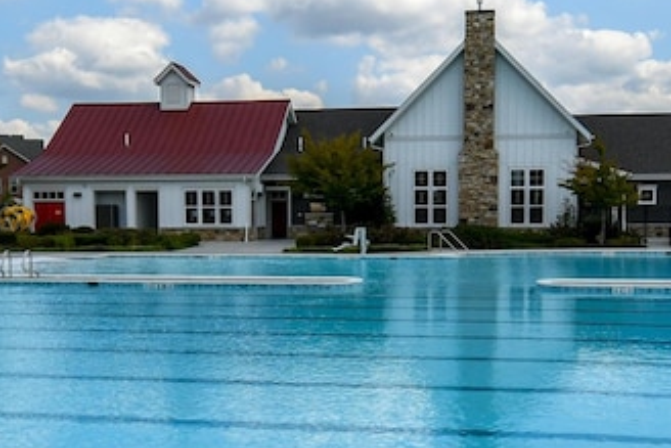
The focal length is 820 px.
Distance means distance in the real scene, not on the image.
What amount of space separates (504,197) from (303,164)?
786cm

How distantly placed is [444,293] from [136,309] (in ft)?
20.9

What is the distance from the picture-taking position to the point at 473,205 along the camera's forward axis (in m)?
31.3

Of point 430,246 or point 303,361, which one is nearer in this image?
point 303,361

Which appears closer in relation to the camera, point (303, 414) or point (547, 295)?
point (303, 414)

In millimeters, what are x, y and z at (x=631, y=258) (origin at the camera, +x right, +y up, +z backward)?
(9502, -1125, -25671)

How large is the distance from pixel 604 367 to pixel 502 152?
863 inches

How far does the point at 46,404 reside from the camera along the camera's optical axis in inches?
361

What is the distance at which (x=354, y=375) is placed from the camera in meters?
10.2

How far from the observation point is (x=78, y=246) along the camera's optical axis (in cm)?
3111

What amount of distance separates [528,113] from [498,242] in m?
5.58

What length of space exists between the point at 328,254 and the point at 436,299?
10.7m

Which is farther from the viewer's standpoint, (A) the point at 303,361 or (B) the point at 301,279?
(B) the point at 301,279

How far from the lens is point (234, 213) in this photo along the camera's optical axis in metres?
34.9

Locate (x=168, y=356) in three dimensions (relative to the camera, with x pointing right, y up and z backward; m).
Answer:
(-2.26, -1.81, -11.54)

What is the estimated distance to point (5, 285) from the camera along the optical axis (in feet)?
67.1

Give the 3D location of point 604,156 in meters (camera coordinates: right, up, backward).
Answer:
(9.95, 2.49, -29.51)

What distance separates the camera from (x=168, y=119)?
1530 inches

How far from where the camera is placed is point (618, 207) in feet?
102

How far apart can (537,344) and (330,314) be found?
14.8 ft

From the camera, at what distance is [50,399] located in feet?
30.7

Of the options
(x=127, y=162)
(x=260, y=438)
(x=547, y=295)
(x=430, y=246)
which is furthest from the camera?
(x=127, y=162)

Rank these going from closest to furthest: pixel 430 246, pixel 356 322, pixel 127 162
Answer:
pixel 356 322 → pixel 430 246 → pixel 127 162
